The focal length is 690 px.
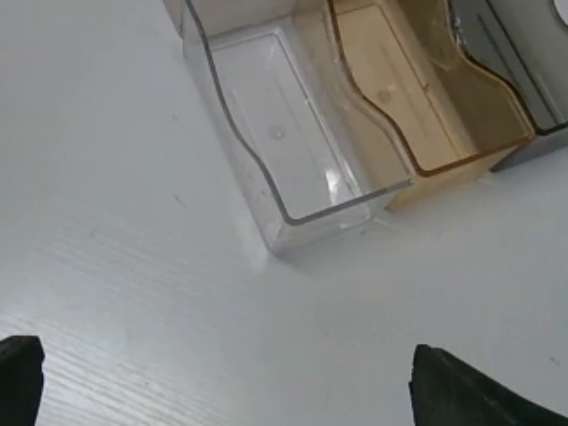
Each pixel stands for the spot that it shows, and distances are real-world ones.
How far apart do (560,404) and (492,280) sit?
0.085m

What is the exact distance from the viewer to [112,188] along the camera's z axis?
415 millimetres

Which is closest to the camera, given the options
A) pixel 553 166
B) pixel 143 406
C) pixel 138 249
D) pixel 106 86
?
pixel 143 406

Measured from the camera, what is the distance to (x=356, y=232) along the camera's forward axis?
0.433 meters

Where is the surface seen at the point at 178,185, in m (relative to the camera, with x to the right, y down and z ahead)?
(-0.066, -0.017, 0.423)

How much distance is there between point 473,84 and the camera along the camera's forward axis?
44.0 centimetres

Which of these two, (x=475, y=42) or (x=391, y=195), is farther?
(x=475, y=42)

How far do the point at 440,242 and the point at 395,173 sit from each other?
0.233 feet

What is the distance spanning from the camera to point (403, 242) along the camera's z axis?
0.436 m

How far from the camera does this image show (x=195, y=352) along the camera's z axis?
0.388 meters

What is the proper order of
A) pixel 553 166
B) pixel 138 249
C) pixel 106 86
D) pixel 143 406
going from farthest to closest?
pixel 553 166 → pixel 106 86 → pixel 138 249 → pixel 143 406

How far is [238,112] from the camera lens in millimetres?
448

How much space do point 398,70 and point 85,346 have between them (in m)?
0.276

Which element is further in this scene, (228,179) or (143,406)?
(228,179)

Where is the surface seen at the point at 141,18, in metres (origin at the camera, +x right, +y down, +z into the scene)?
(-0.095, -0.128, 0.461)

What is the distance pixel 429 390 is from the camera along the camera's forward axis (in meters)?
0.133

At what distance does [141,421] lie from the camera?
0.369 meters

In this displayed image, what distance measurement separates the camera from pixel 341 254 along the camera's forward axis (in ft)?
1.395

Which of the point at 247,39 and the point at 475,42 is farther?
the point at 475,42

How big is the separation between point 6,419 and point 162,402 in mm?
260

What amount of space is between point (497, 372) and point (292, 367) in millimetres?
127

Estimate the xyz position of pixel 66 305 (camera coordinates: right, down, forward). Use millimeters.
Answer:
(-125, 53, 385)

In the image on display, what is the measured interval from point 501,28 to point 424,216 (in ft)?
0.529
